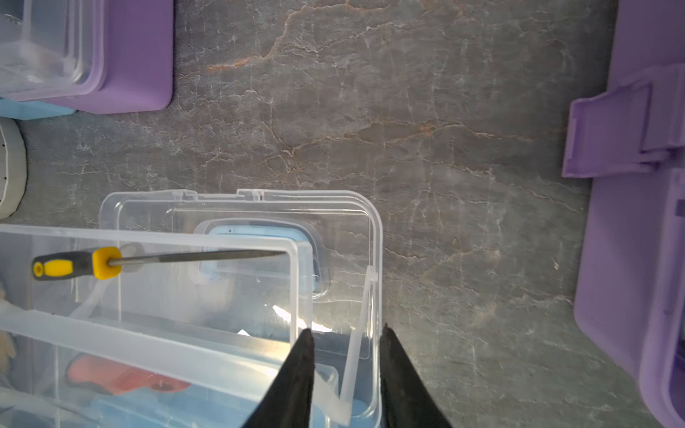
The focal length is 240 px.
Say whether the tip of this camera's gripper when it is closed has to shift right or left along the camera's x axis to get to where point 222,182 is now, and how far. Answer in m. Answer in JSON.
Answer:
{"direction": "left", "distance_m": 0.126}

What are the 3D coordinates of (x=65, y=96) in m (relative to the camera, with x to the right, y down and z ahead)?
(-0.260, -0.098, 0.224)

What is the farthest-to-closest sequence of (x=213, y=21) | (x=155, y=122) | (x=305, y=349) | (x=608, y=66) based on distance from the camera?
(x=155, y=122) → (x=213, y=21) → (x=608, y=66) → (x=305, y=349)

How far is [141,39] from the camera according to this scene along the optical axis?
225 millimetres

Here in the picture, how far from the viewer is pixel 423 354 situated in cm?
20.0

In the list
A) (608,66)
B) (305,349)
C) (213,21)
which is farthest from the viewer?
(213,21)

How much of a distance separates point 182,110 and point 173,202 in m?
0.095

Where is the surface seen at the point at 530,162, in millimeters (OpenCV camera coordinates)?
(137, -32, 175)

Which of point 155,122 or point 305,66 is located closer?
point 305,66

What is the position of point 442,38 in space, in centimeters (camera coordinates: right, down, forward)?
(7.8, -12.4, 18.8)

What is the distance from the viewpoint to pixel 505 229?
18.1 cm

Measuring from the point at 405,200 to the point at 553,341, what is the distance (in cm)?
14.3

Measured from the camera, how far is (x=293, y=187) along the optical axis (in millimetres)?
227

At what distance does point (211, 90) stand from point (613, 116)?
1.096 feet

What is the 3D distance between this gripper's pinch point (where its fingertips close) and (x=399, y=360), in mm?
25

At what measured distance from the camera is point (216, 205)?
0.828 feet

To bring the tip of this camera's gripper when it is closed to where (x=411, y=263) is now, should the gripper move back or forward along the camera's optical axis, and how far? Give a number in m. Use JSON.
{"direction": "forward", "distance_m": 0.105}

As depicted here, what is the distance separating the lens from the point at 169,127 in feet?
0.875

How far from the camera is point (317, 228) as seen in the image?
22.2 centimetres

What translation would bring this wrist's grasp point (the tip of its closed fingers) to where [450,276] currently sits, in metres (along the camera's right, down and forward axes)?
(0.086, 0.000, 0.097)

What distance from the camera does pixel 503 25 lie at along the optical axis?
176 mm

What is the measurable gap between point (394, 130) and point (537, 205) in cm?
11.8

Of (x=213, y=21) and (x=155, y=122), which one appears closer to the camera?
(x=213, y=21)

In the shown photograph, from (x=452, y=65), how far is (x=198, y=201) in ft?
0.885

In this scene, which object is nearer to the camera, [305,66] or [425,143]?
[425,143]

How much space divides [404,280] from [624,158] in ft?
0.540

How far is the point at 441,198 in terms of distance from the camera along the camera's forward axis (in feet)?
0.631
